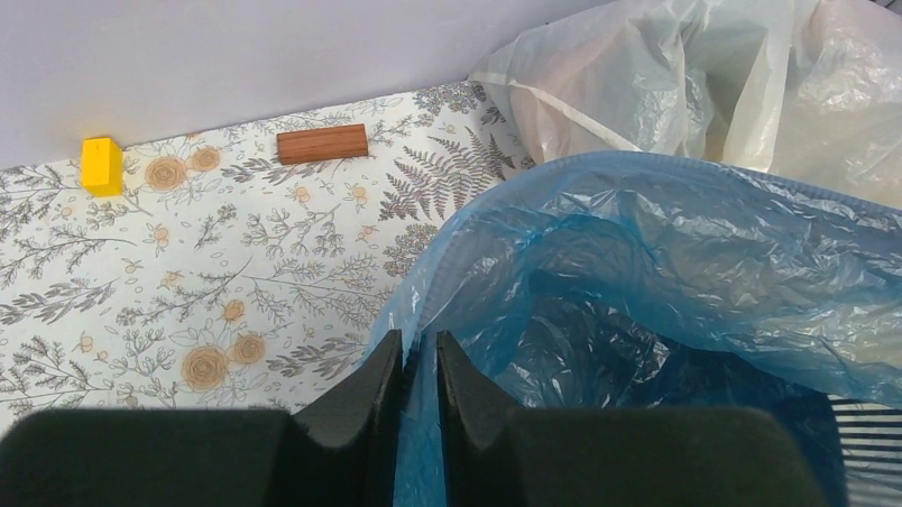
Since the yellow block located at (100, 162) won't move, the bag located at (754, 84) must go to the left in the image to meet it.
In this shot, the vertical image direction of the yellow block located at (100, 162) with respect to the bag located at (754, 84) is down.
